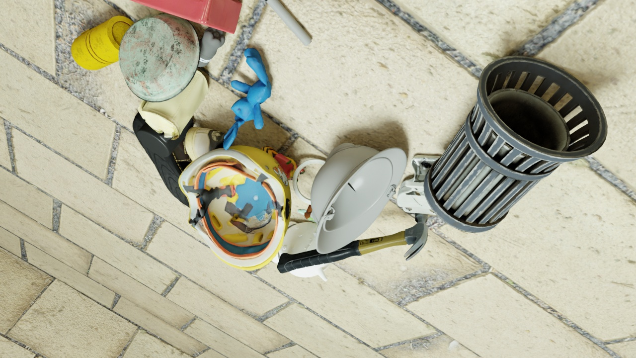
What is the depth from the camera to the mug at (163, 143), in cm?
94.0
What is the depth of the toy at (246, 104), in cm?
81.4
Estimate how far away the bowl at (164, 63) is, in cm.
76.5
